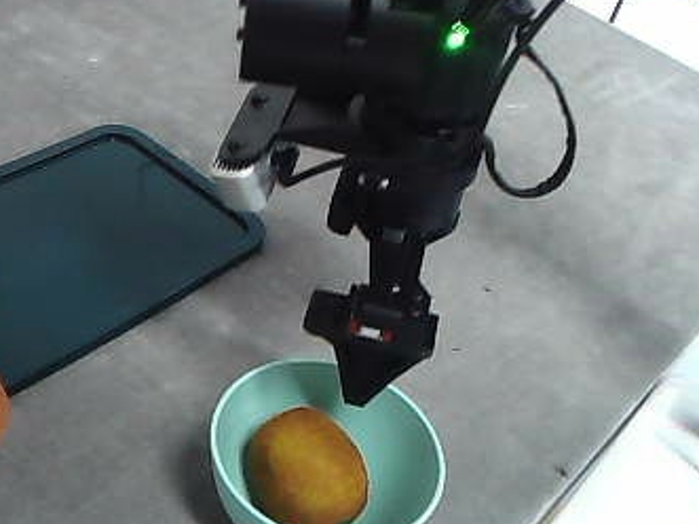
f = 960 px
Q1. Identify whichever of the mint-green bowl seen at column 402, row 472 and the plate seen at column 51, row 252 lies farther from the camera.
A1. plate

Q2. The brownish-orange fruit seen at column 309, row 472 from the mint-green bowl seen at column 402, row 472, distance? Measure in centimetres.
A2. 5.6

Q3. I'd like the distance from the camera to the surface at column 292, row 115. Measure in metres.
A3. 0.419

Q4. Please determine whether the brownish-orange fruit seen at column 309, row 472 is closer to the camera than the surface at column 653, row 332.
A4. Yes.

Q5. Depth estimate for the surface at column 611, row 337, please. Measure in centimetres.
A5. 68.1

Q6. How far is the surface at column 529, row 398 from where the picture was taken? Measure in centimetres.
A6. 61.3

